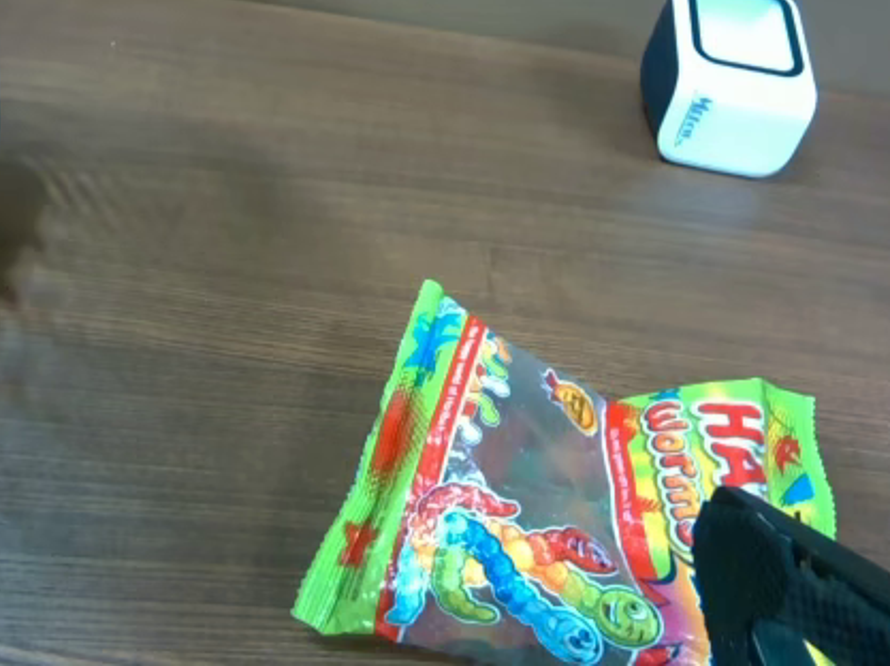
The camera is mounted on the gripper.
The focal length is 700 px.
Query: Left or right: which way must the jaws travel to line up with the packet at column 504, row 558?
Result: Right.
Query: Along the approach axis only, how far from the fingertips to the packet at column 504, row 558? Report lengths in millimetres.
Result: ~80 millimetres.
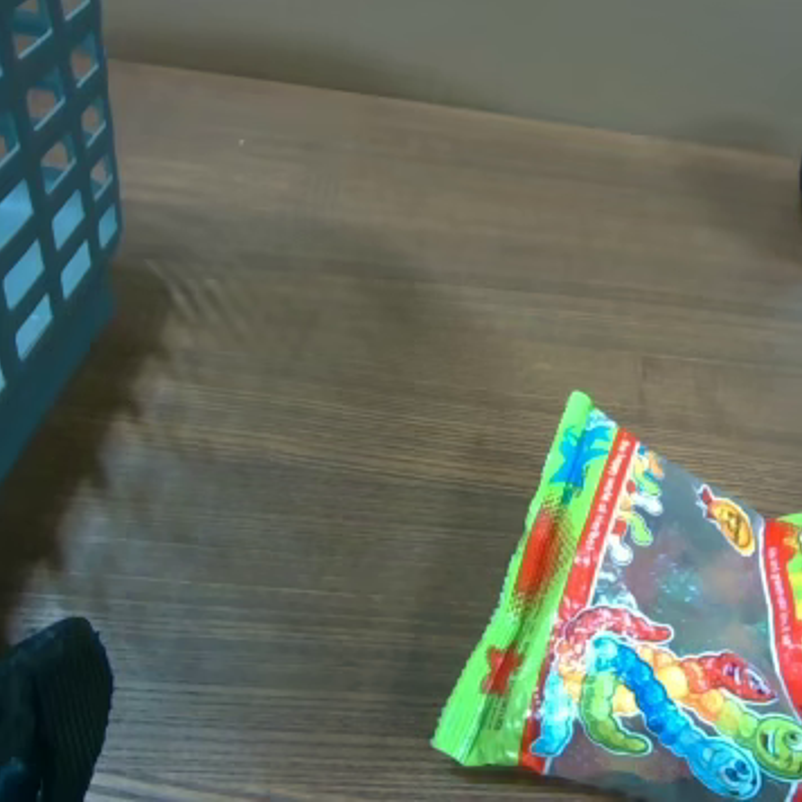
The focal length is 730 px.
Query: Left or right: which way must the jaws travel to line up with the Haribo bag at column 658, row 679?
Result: Right.
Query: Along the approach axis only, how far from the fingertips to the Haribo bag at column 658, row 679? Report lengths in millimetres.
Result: ~81 millimetres.
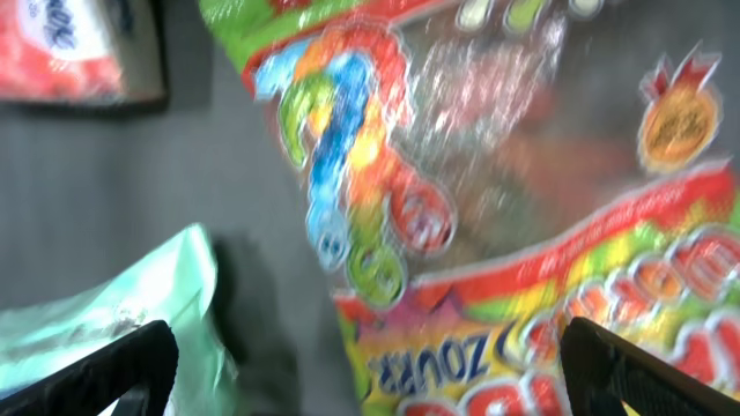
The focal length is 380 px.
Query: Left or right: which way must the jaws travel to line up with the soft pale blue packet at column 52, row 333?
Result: Left.
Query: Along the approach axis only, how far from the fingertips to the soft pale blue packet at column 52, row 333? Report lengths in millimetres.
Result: ~25 millimetres.
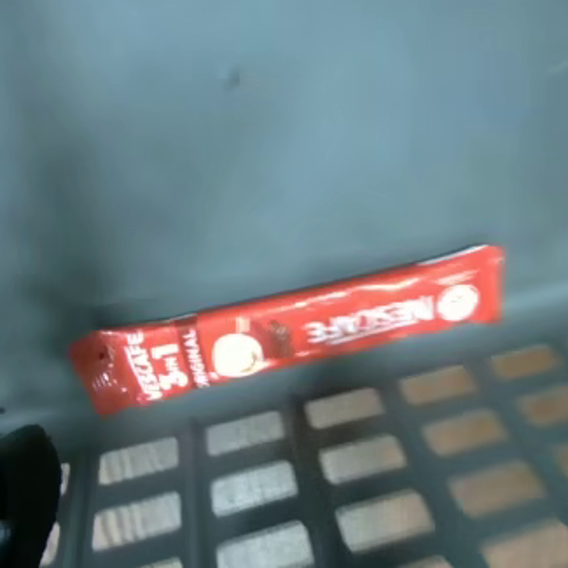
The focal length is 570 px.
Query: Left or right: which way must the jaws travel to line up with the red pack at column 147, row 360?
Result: Left.
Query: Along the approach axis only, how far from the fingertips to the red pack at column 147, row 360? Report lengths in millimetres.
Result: ~88 millimetres.
